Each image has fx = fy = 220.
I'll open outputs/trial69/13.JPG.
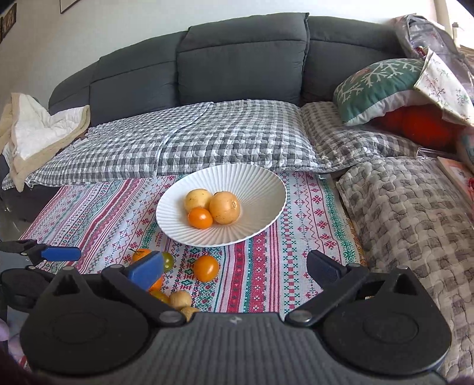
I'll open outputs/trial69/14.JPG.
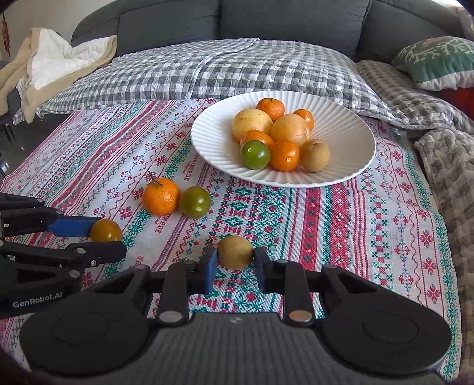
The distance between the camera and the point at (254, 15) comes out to 616 millimeters.
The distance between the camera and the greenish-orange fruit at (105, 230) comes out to 160 millimeters.
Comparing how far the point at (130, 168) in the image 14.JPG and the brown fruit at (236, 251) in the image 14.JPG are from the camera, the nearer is the brown fruit at (236, 251) in the image 14.JPG.
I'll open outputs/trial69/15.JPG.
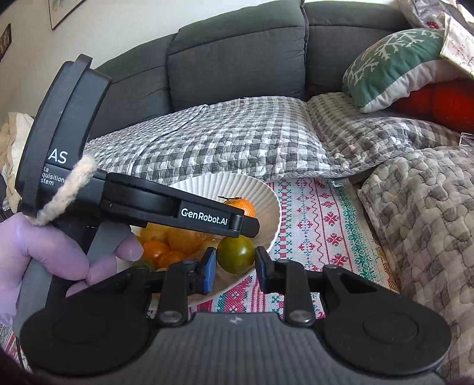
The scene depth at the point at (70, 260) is 92 millimeters.
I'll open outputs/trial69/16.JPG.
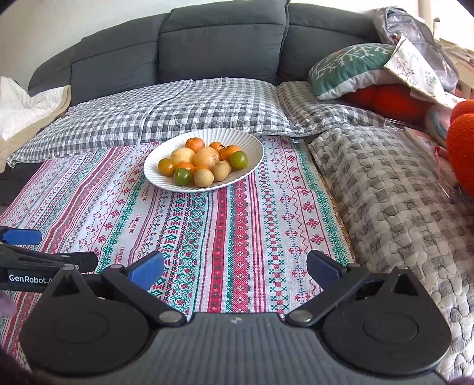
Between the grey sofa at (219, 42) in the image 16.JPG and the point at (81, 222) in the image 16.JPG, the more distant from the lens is the grey sofa at (219, 42) in the image 16.JPG.
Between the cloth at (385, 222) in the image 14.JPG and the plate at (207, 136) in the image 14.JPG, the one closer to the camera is the cloth.
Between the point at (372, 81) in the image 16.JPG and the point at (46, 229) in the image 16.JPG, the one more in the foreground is the point at (46, 229) in the image 16.JPG.
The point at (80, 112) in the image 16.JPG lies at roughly 776 millimeters from the camera.
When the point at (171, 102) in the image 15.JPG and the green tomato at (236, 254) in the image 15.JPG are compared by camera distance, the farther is the point at (171, 102) in the image 15.JPG.
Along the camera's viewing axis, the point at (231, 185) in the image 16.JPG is 353 millimeters out.
